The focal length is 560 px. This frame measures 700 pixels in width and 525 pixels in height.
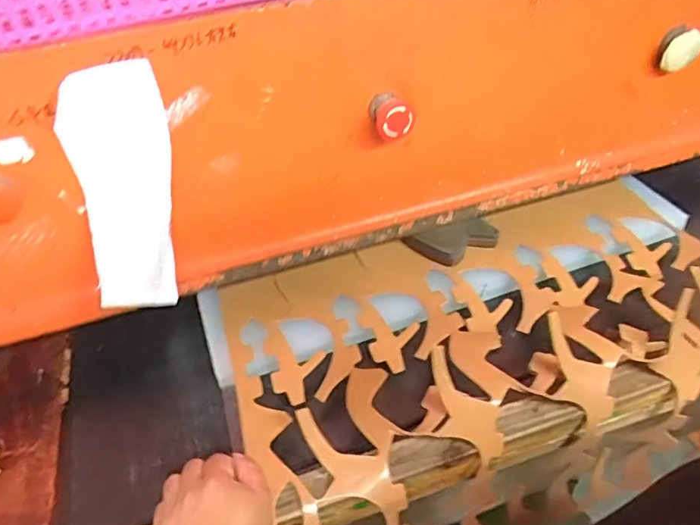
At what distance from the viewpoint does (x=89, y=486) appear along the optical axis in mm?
526

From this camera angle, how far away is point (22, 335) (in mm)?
578

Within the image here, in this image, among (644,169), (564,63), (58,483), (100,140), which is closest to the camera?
(100,140)

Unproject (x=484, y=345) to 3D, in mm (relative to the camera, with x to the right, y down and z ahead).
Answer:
(132, 82, 555)

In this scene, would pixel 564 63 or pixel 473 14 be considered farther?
pixel 564 63

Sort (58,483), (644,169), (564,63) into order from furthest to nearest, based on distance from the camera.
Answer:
(644,169), (564,63), (58,483)

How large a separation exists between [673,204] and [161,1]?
0.631m

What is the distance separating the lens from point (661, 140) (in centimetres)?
70.1

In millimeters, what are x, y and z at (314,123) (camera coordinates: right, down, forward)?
(-35, -136, 555)

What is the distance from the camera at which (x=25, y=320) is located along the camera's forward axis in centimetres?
56.9

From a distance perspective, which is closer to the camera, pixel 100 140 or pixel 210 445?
pixel 100 140

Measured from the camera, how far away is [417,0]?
517 millimetres

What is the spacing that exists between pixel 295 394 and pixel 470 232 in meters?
0.279

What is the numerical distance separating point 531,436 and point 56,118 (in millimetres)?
498

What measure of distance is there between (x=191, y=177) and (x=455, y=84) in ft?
1.053

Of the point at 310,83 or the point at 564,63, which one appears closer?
the point at 310,83

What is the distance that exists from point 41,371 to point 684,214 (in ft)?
2.586

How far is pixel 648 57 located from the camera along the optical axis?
2.074 feet

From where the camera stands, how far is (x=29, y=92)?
449 mm

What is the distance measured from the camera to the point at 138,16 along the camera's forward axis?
46.1cm

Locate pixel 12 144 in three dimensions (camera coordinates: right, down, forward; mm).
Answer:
(-280, -98, 468)

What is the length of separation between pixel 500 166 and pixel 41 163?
539 millimetres

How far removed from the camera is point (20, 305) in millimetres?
560
